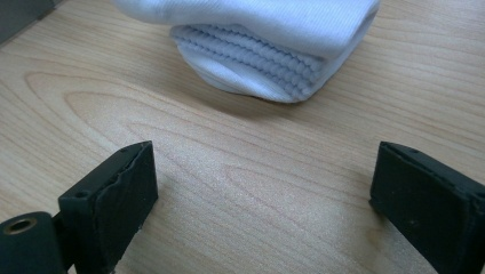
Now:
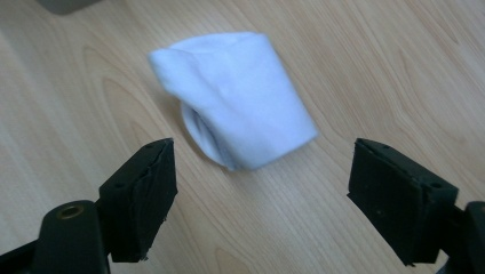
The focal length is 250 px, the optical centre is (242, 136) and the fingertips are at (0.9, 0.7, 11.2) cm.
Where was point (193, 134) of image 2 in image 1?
[220, 73]
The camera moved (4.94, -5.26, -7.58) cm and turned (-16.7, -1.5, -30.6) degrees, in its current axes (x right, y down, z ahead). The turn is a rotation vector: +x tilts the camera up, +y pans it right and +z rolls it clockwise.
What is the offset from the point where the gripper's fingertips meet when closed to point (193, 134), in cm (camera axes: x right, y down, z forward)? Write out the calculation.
Match in image 1: (220, 73)
Lens distortion: small
With the camera's turn undone = (220, 73) rotated by (16.7, 1.5, 30.6) degrees = (284, -11)
Shift in y = -11 - 134 = -145 px
Pixels from centre = -11 - 136 = -147 px
Depth = (focal length * move down - pixels from centre * move ahead) / shift = (250 * (-5.26) - (-147) * (-7.58)) / (-145) = (-1315 - 1114.26) / (-145) = -2429.26 / (-145) = 16.8 cm
Right of the camera = (x - centre x) * depth / focal length = (193 - 242) * 16.8 / 250 = -3.3 cm
Down from the camera = (y - centre y) * depth / focal length = (134 - 136) * 16.8 / 250 = -0.1 cm
From the fingertips = (right, down, depth) - fingertips = (-3.3, -0.1, 16.8) - (0.9, 0.7, 11.2) = (-4.2, -0.8, 5.6) cm
Between the fingers? no
